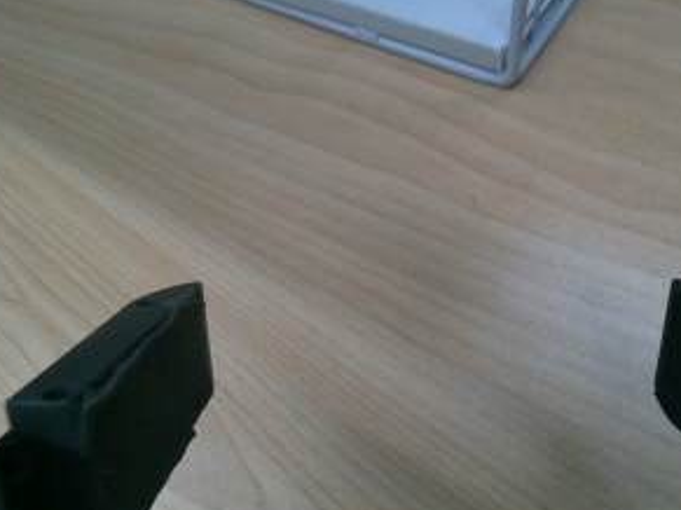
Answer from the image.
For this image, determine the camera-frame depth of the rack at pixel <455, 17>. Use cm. about 18.2 cm
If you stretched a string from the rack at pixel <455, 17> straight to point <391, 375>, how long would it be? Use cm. about 13.0 cm
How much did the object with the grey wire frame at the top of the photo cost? I can't tell its price from the photo.
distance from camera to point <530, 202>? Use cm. about 15.2 cm
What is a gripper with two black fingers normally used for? Grasping and holding objects
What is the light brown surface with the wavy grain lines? It is a wooden or wood-look tabletop.
